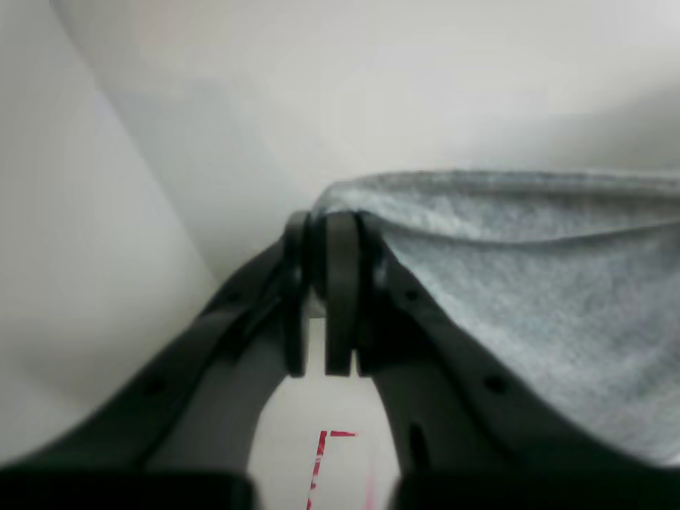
**Question:** Determine the additional camera distance of the point at [601, 125] over the point at [221, 382].
Options: 51.1 centimeters | 33.0 centimeters | 122.1 centimeters | 79.0 centimeters
**Answer:** 33.0 centimeters

**Question:** Distance to the point at [596, 120] exceeds distance to the point at [224, 336] by how much?
Options: 32.6 centimeters | 17.4 centimeters
**Answer:** 32.6 centimeters

**Question:** I want to know how far the point at [438, 318] is from the camera.
Options: 7.8 centimeters | 3.7 centimeters
**Answer:** 7.8 centimeters

**Question:** the depth at the point at [178, 92]?
Options: 63.1 centimeters | 40.6 centimeters | 98.1 centimeters
**Answer:** 40.6 centimeters

**Question:** What is the direct line distance between the point at [224, 336] and the point at [221, 382] in cm?
**Answer:** 0.8 centimeters.

**Question:** In this picture, how far from the camera is the point at [359, 468]?
Options: 128.5 centimeters | 79.5 centimeters | 30.4 centimeters | 49.2 centimeters
**Answer:** 49.2 centimeters

